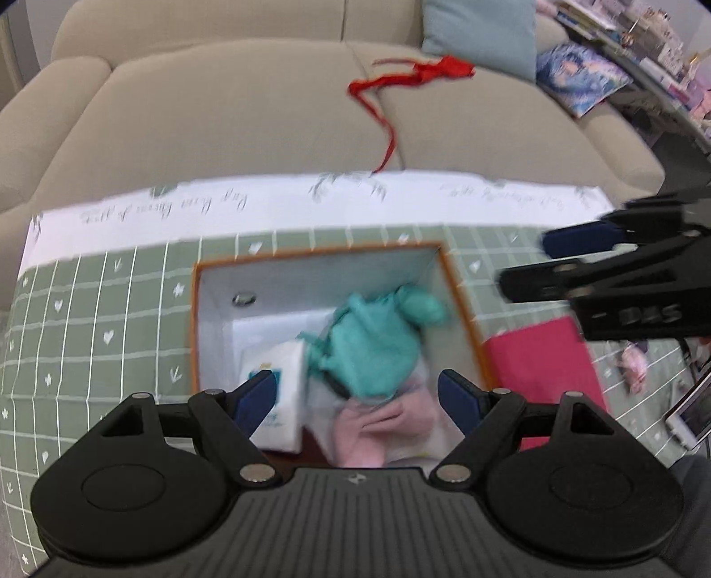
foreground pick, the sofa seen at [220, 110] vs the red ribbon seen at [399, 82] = sofa
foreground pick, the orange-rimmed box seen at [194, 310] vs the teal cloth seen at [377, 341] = orange-rimmed box
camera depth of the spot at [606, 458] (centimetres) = 5
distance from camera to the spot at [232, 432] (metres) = 0.07
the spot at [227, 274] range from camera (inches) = 10
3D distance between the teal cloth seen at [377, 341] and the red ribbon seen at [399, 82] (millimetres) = 594
